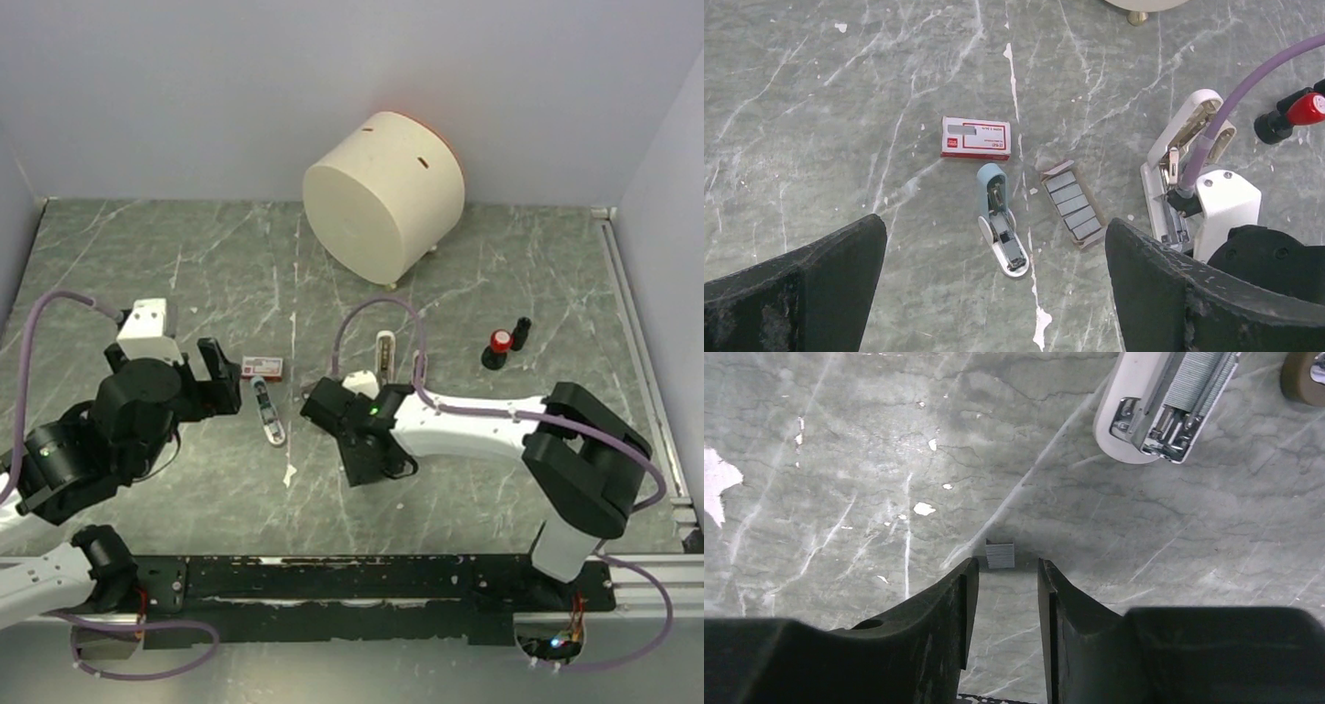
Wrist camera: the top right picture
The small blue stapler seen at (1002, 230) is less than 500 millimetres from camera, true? Yes
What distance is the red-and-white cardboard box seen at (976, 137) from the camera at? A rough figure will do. Roughly 391 millimetres
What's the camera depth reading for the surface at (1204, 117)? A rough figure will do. Roughly 375 millimetres
